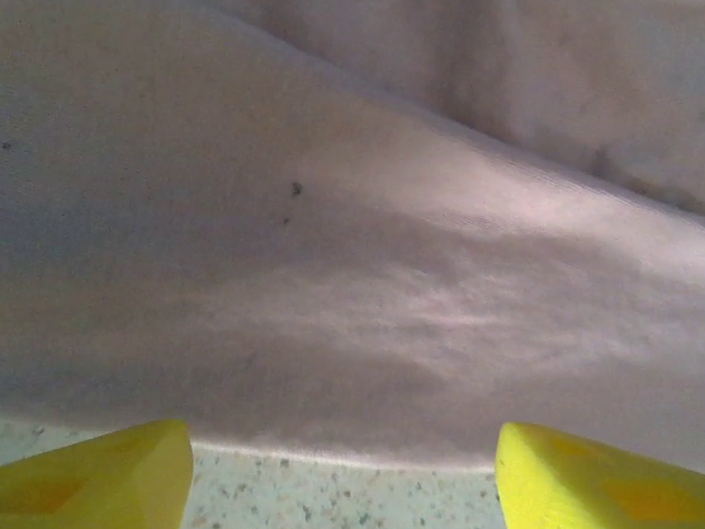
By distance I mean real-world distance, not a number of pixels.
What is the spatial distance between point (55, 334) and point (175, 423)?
0.156ft

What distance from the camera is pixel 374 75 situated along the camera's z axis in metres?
0.12

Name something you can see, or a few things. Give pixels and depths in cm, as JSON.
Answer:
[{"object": "dusty-pink t-shirt", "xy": [349, 241], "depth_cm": 13.3}]

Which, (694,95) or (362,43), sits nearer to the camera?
(362,43)

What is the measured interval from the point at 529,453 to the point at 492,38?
0.348 feet

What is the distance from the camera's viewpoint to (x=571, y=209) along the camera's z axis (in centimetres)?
15.8

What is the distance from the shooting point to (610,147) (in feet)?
0.52

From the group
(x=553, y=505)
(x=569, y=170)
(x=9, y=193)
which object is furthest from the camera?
(x=569, y=170)

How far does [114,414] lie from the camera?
0.399 ft

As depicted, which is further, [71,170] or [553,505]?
[71,170]

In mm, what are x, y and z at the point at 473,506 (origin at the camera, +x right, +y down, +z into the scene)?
(43, 86, 176)

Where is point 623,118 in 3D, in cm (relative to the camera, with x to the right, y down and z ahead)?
(8.5, -4.6, 15.6)

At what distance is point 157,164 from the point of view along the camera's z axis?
0.11 m

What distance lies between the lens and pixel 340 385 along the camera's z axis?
0.14m

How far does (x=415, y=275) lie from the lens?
5.64 inches

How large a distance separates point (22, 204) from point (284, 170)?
0.192 feet

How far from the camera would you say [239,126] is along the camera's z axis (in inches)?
4.54
